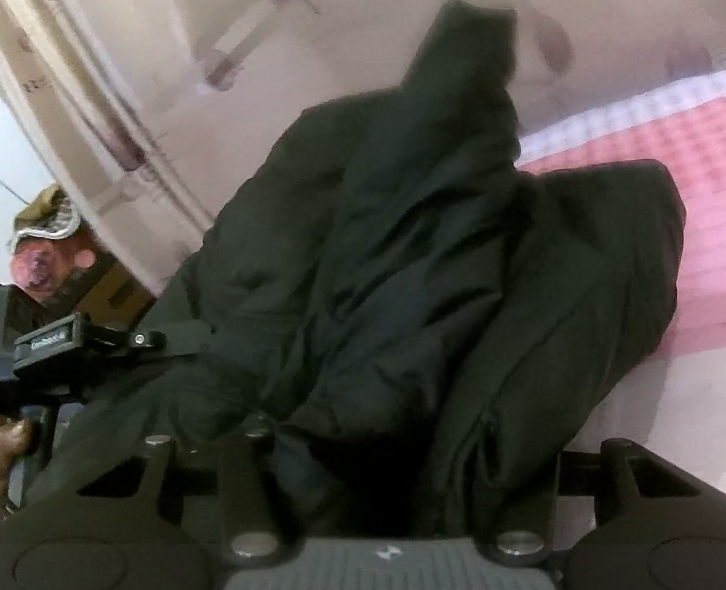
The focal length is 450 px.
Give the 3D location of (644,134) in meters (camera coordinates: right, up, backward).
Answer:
(0.265, 0.157, -0.353)

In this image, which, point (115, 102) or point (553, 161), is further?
point (115, 102)

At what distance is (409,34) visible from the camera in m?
0.460

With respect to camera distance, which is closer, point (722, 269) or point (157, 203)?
point (722, 269)

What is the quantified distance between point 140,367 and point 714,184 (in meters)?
0.395

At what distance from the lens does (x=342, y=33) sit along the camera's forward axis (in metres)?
0.478

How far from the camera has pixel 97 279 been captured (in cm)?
105.6

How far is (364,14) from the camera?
455 mm

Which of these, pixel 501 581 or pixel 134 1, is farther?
pixel 134 1

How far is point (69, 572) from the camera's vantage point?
0.043 metres

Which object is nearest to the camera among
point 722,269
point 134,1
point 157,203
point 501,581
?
point 501,581

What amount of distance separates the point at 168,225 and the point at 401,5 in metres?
0.874

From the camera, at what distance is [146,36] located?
0.626 meters

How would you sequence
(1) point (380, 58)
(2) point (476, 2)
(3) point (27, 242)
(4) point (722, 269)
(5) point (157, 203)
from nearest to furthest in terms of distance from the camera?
(4) point (722, 269) < (2) point (476, 2) < (1) point (380, 58) < (5) point (157, 203) < (3) point (27, 242)

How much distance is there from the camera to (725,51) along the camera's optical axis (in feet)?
0.972

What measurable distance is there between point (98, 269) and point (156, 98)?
1.884 ft

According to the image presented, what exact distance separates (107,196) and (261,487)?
1204 millimetres

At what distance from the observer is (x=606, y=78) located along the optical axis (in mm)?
391

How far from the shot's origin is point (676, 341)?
0.186 m

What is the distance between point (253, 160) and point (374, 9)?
393 mm

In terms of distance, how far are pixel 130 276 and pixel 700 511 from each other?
49.43 inches

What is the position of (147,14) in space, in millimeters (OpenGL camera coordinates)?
(-373, 474, -595)

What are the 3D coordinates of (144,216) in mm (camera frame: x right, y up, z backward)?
(-579, 209, -1089)
